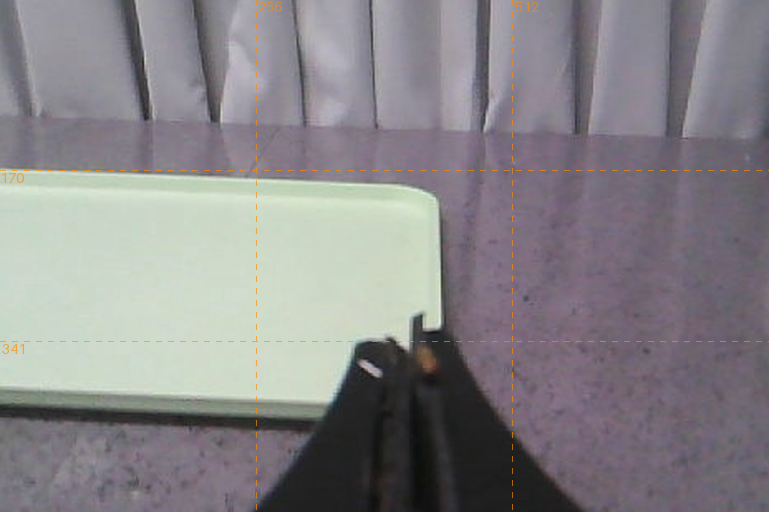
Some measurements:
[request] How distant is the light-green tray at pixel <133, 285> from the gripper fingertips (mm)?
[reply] 331 mm
